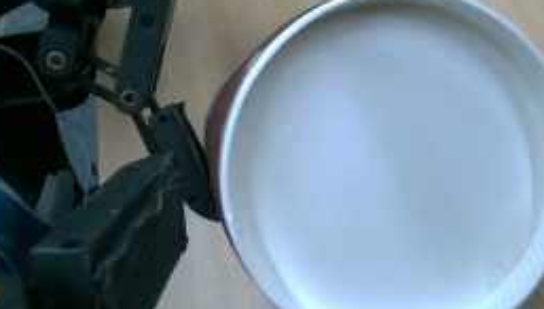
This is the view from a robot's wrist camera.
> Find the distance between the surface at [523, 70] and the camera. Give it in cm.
7.7
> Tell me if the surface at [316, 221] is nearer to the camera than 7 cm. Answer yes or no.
no
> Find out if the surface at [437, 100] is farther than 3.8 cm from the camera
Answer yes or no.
yes
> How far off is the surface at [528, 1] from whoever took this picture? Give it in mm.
289
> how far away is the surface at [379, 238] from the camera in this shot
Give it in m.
0.085
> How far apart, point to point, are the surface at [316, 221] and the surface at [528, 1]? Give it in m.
0.285
